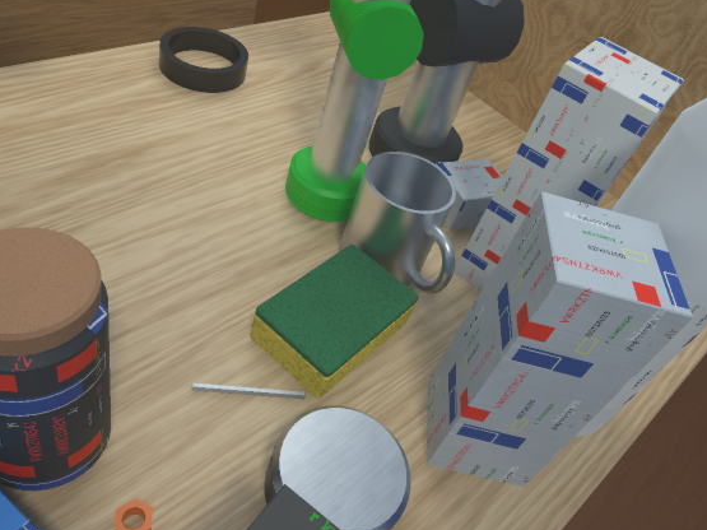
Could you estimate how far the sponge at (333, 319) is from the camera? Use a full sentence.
The z-distance from the camera to the sponge at (333, 319) is 45.2 cm.

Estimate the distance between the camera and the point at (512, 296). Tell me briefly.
The scene depth at the point at (512, 296) is 35.1 cm.

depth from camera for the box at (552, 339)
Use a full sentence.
As far as I can tell, the box at (552, 339) is 32.8 cm from the camera.

